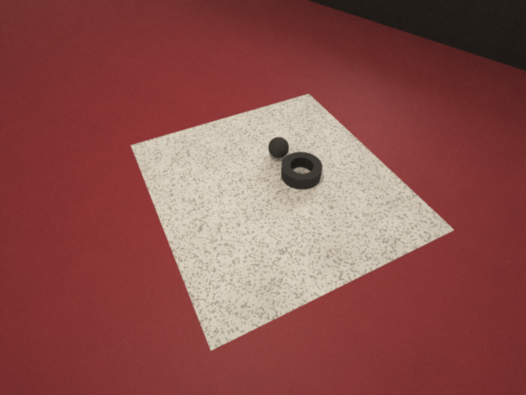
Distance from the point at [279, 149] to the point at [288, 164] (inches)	1 inch
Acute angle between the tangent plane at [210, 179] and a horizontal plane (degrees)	0°
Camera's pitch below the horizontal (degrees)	48°
